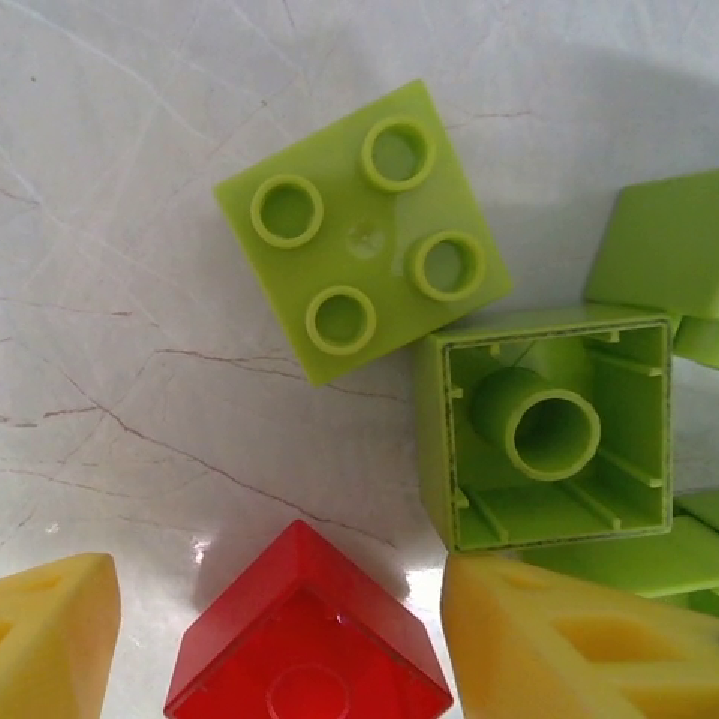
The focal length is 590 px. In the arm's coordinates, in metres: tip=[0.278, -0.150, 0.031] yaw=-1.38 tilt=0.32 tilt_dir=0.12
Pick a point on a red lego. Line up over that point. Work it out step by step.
Red lego: at (309, 644)
Going straight down, the gripper lands at: (279, 583)
Error right in the picture ~ 0.005 m
Error up in the picture ~ -0.008 m
Picture right, in the arm's axes = (cos(yaw), sin(yaw)) = (cos(-1.38), sin(-1.38)) = (0.190, -0.982)
Picture up, in the arm's axes = (-sin(yaw), cos(yaw)) = (0.982, 0.190)
Move = error right * picture right + error up * picture up = 0.005 * (0.190, -0.982) + (-0.008) * (0.982, 0.190) = (-0.007, -0.006) m
Target = tip + move = (0.278, -0.150) + (-0.007, -0.006) = (0.271, -0.156) m
Distance to move = sqrt((-0.007)**2 + (-0.006)**2) = 0.009 m
Lined up to begin with (within 0.02 m)? 0.009 < 0.02, so yes
